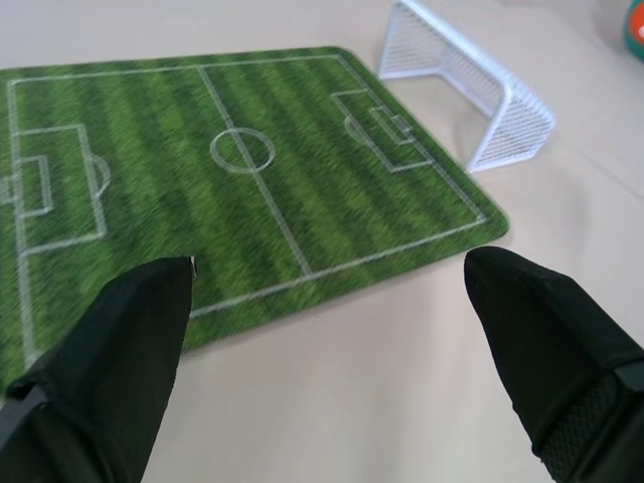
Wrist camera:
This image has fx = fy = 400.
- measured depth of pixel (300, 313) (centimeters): 16.4
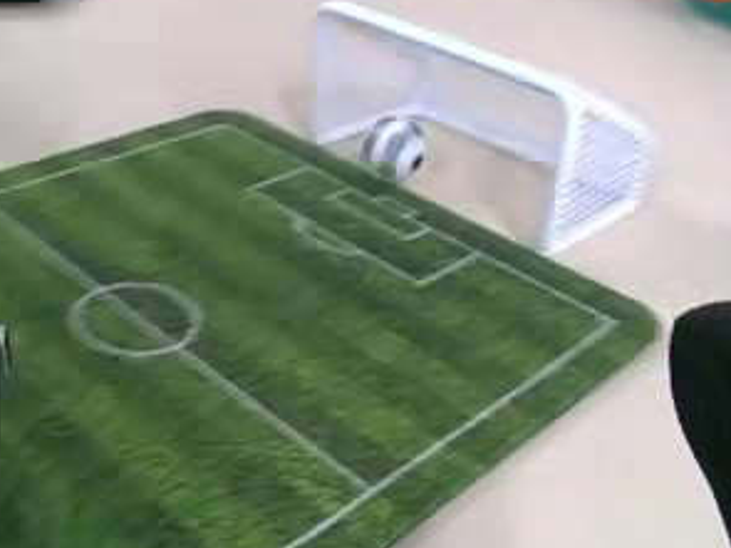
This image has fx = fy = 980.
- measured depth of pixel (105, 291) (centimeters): 28.1
